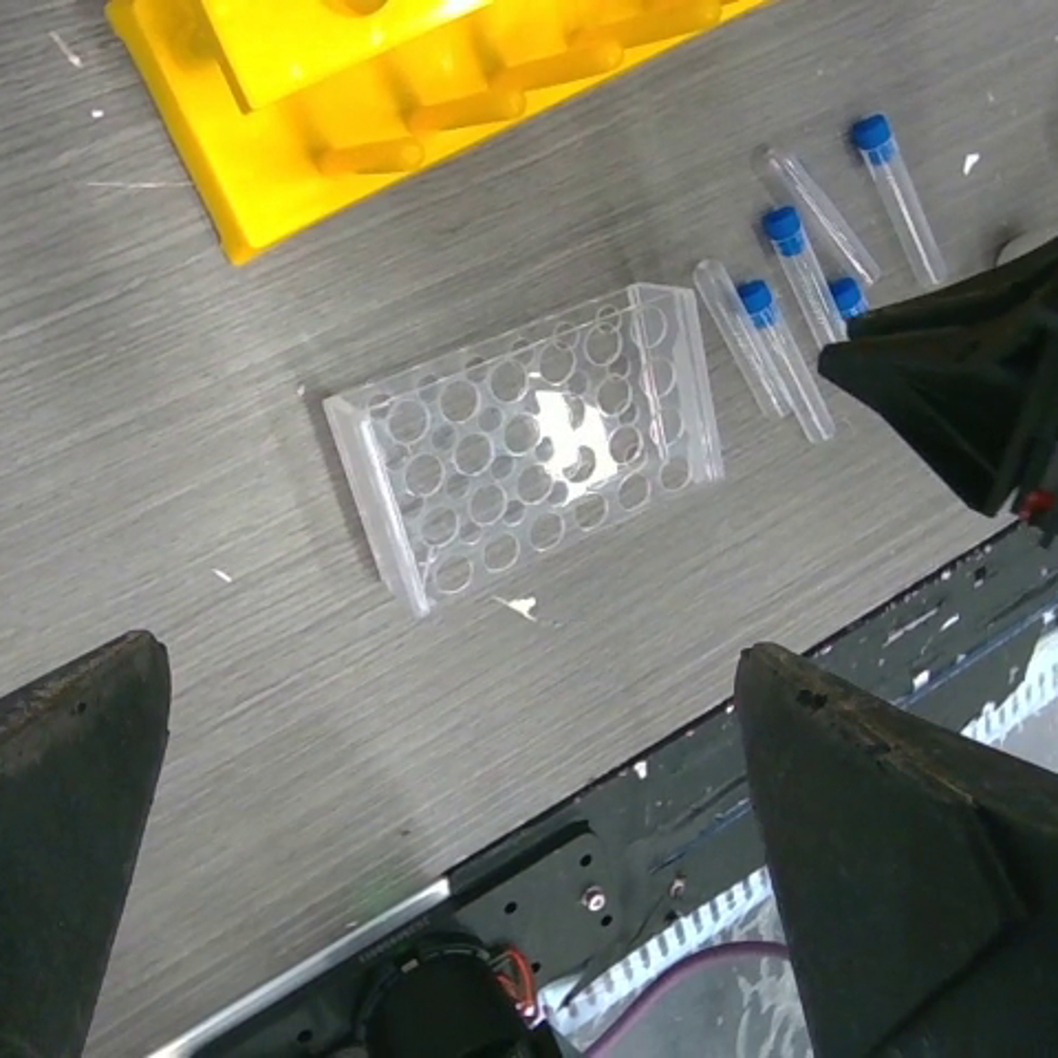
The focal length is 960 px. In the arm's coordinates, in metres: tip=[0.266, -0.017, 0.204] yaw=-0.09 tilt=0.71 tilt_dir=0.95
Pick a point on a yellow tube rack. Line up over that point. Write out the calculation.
Yellow tube rack: pixel (384, 111)
Where the gripper would land: (228, 444)
Error right in the image ≈ 0.052 m
Error up in the image ≈ 0.104 m
Image right, in the arm's axes = (cos(yaw), sin(yaw)) = (cos(-0.09), sin(-0.09)) = (0.996, -0.090)
Image up, in the arm's axes = (-sin(yaw), cos(yaw)) = (0.090, 0.996)
Move = error right * image right + error up * image up = 0.052 * (0.996, -0.090) + 0.104 * (0.090, 0.996) = (0.061, 0.099) m
New position = tip + move = (0.266, -0.017) + (0.061, 0.099) = (0.327, 0.082) m
Length of the move = sqrt(0.061^2 + 0.099^2) = 0.116 m
Lined up before moving (within 0.02 m)? 0.116 >= 0.02, so no
